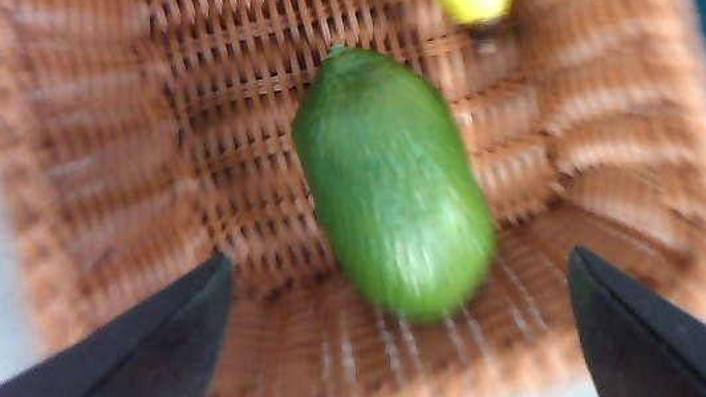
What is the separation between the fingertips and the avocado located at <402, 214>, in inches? 1.5 in
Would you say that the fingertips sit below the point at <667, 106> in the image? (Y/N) Y
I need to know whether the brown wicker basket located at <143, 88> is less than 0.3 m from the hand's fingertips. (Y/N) Y
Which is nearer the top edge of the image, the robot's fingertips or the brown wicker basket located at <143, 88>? the brown wicker basket located at <143, 88>
